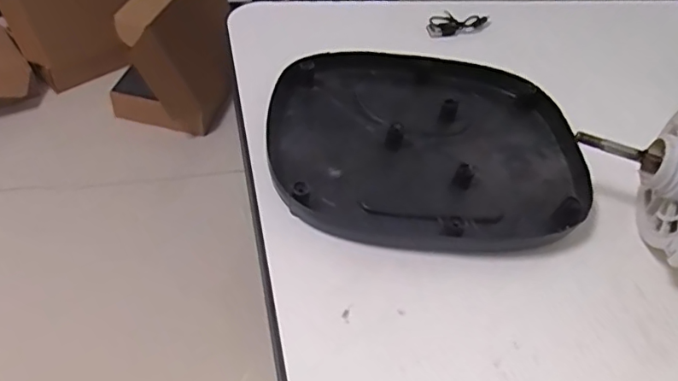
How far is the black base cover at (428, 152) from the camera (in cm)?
40.3
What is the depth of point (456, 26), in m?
0.524
